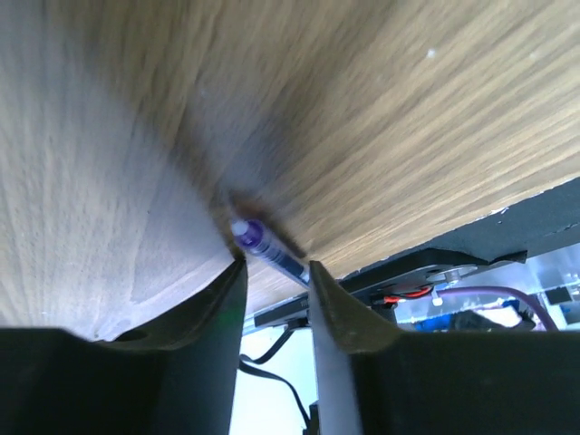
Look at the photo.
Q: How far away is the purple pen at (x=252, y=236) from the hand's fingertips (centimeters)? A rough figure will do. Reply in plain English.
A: From the fingertips, the distance to the purple pen at (x=252, y=236) comes to 4 cm.
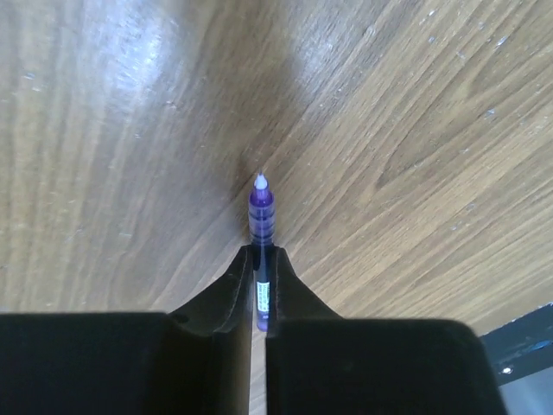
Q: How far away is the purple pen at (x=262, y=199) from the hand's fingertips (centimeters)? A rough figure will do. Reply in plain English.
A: From the fingertips, the distance to the purple pen at (x=262, y=199) comes to 3 cm.
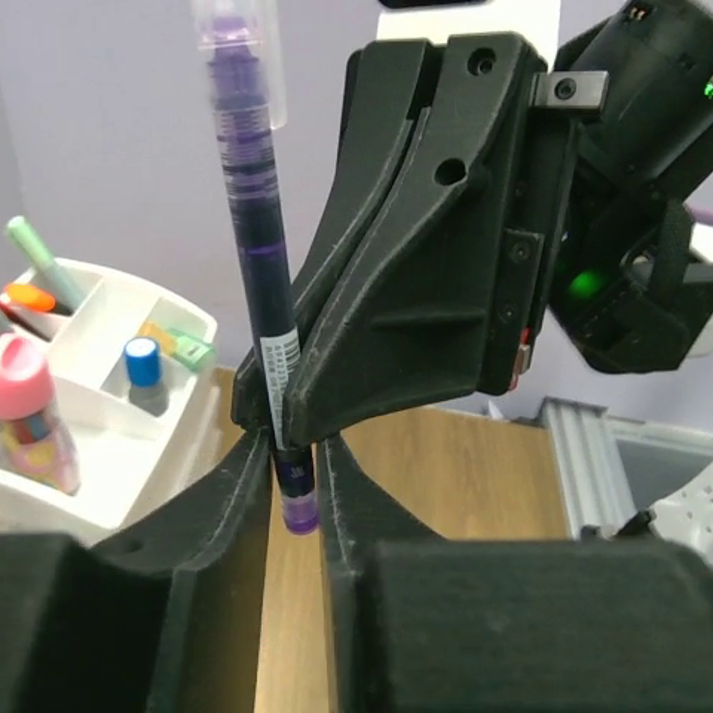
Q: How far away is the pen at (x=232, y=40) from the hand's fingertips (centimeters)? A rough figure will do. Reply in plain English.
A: From the fingertips, the distance to the pen at (x=232, y=40) comes to 9 cm.
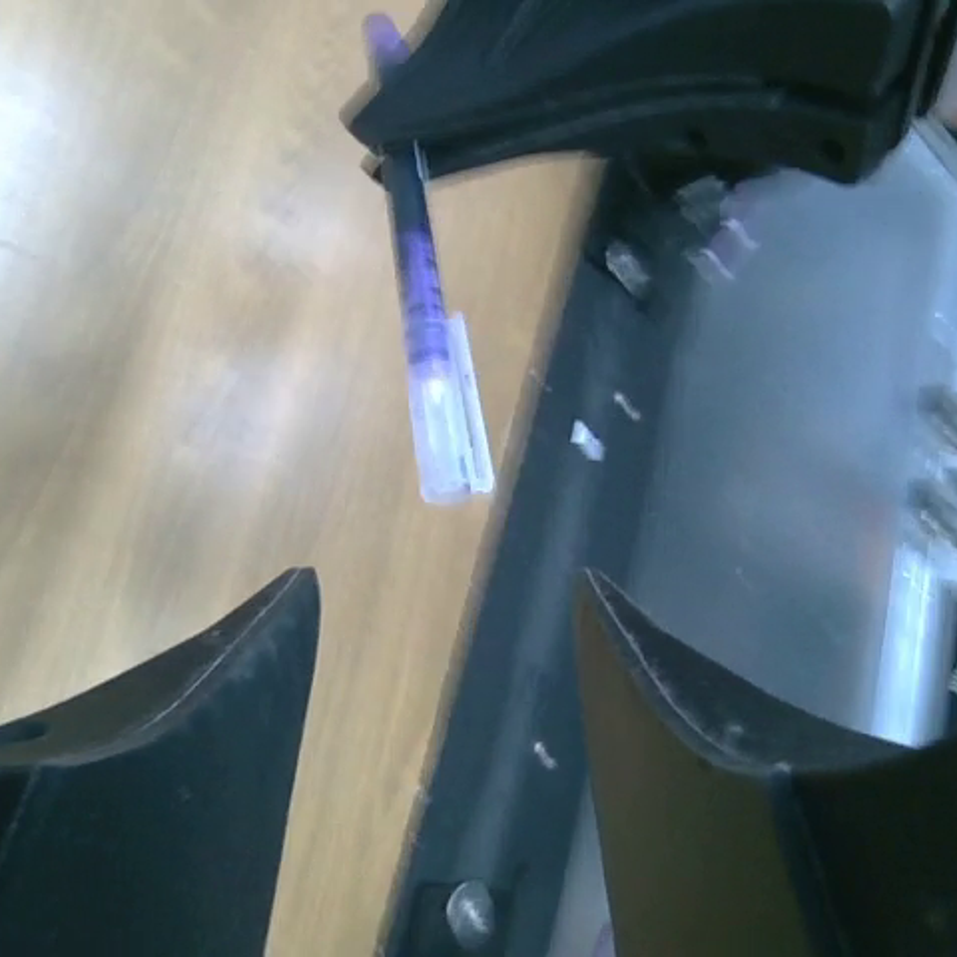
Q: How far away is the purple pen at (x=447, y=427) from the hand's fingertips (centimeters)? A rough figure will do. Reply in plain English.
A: From the fingertips, the distance to the purple pen at (x=447, y=427) comes to 3 cm.
